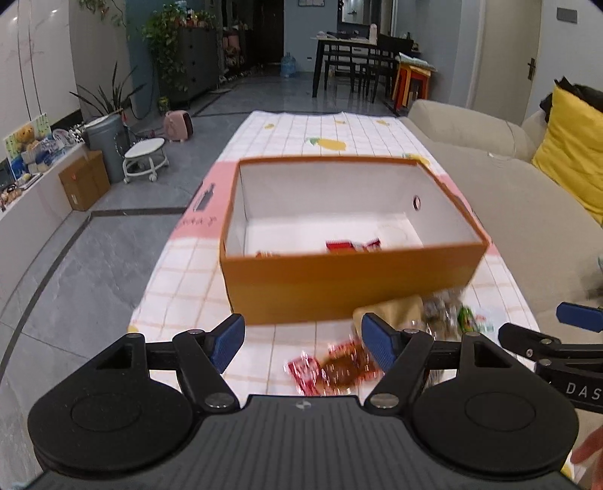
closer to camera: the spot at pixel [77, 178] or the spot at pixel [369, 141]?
The spot at pixel [369, 141].
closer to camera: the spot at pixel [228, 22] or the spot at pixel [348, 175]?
The spot at pixel [348, 175].
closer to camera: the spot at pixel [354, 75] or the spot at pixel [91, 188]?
The spot at pixel [91, 188].
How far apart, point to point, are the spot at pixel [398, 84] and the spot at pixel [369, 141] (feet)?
Around 7.3 feet.
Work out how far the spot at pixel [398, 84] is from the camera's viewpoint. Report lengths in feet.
Around 7.8 feet.
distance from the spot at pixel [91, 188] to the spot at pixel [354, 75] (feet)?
Around 12.2 feet.
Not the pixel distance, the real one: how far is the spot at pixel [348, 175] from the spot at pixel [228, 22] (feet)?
Around 18.4 feet.
